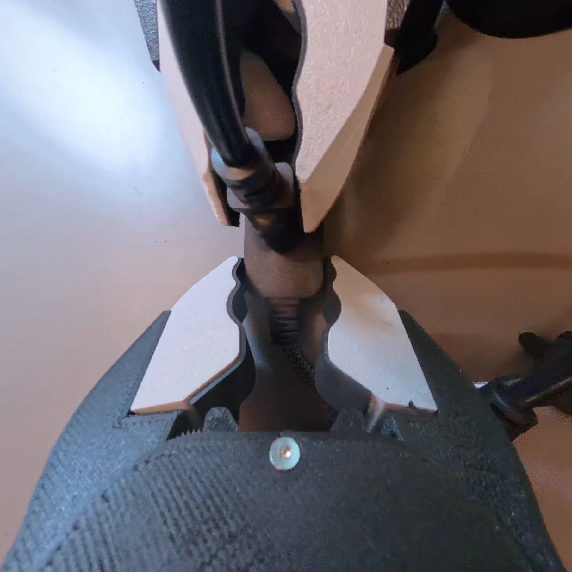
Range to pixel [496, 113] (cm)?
About 15.8 cm.

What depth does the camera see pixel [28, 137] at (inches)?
About 6.2 in from the camera.

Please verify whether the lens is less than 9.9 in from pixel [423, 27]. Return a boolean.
True

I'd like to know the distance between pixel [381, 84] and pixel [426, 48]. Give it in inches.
Roughly 5.9 in.

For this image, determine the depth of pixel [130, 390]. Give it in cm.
6.6 cm.

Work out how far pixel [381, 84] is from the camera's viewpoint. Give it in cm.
About 7.0 cm from the camera.

